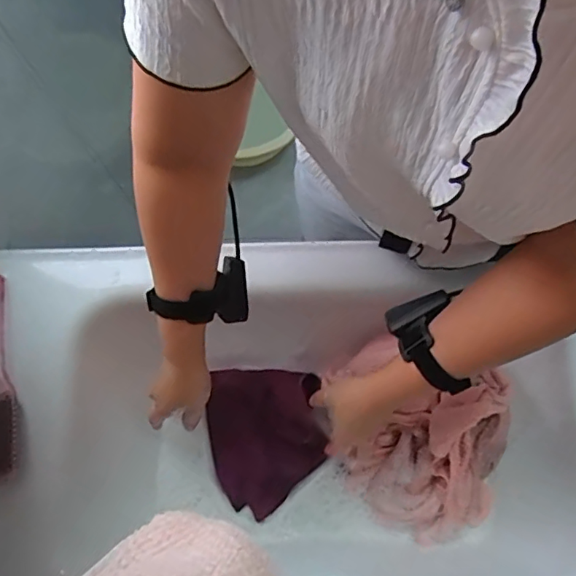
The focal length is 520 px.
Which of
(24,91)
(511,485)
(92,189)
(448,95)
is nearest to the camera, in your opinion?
(448,95)

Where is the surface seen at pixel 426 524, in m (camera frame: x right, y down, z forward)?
(0.173, 0.296, 0.650)

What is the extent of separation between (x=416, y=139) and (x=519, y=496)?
1.653 feet

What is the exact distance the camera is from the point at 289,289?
0.644 meters

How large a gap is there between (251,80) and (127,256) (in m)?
0.324

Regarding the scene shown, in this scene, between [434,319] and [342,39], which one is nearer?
[342,39]

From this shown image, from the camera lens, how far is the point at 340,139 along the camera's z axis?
1.118 feet

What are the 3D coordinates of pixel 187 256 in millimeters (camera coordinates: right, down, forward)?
(-93, -29, 476)

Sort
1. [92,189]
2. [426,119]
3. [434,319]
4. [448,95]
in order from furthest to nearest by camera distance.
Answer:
[92,189]
[434,319]
[426,119]
[448,95]

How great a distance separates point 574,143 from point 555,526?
501mm

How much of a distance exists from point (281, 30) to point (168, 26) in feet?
0.242

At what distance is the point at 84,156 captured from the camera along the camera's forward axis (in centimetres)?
103.5

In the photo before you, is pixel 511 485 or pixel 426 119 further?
pixel 511 485

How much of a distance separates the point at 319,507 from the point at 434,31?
1.962 ft

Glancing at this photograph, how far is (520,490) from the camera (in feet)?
2.045

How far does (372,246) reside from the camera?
0.624 metres

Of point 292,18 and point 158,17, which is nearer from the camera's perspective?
point 292,18

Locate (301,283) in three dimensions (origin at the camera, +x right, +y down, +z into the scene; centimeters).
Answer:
(1.7, -0.6, 64.2)

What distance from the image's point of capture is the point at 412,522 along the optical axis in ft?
2.154

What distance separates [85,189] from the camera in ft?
3.374

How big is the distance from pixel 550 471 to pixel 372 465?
0.206 meters

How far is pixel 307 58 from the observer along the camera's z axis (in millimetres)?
302

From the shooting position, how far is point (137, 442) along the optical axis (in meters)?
0.657
